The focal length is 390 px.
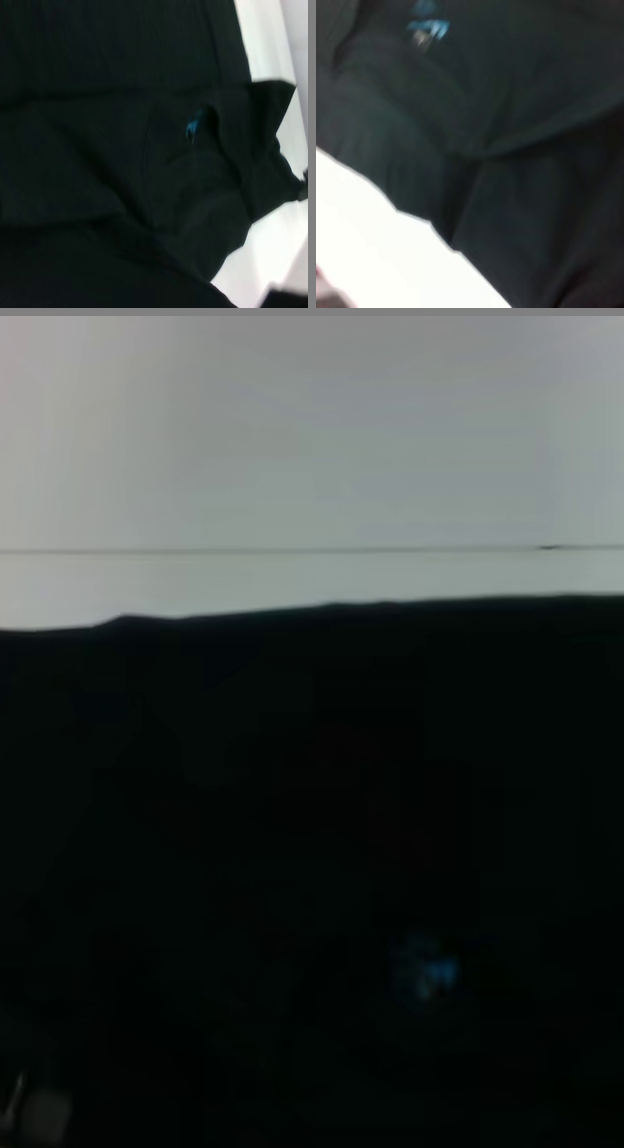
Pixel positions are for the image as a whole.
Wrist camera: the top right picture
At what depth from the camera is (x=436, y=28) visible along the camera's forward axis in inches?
11.51

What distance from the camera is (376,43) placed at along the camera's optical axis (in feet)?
1.07

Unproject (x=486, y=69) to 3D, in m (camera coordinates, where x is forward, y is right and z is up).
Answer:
(0.265, 0.012, 0.058)

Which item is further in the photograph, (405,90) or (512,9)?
(405,90)

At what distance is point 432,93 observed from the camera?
29.0cm

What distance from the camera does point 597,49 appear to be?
0.23 metres

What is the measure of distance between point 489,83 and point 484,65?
1.2cm

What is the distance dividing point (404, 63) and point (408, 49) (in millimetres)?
12

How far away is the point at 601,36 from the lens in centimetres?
22.7

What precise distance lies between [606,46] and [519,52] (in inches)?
2.09

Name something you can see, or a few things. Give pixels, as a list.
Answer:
- shirt (543,160)

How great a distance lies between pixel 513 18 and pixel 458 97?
0.211ft

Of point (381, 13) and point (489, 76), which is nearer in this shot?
point (489, 76)

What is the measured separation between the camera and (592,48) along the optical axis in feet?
0.75

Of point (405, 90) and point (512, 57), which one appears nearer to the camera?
point (512, 57)

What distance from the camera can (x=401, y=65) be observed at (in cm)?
31.0

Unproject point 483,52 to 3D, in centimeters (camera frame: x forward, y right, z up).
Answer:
(26.6, 0.9, 6.9)

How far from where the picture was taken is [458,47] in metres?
0.28
